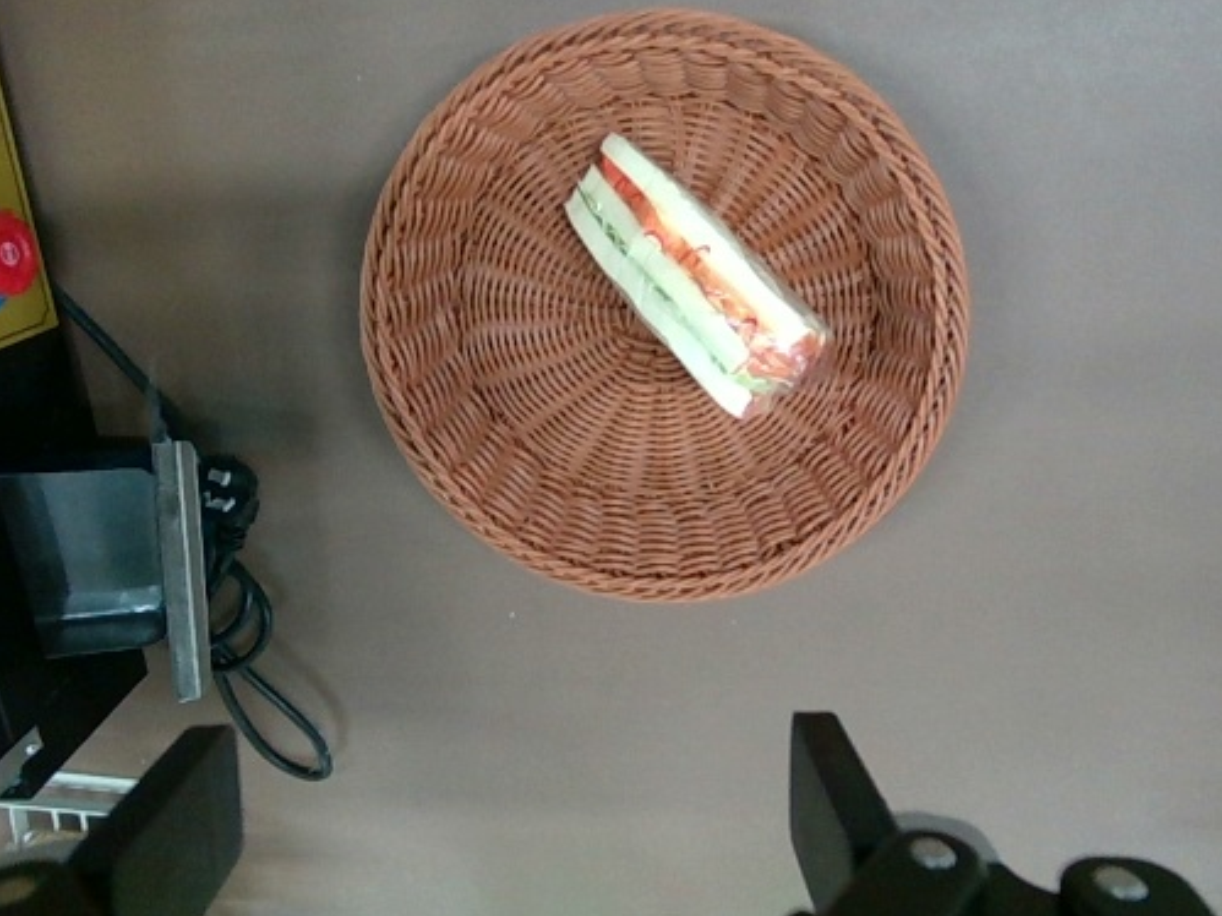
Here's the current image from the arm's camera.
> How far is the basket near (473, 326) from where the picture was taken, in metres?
It's 0.508 metres away.
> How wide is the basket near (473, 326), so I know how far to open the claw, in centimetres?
Close to 29.2 centimetres.
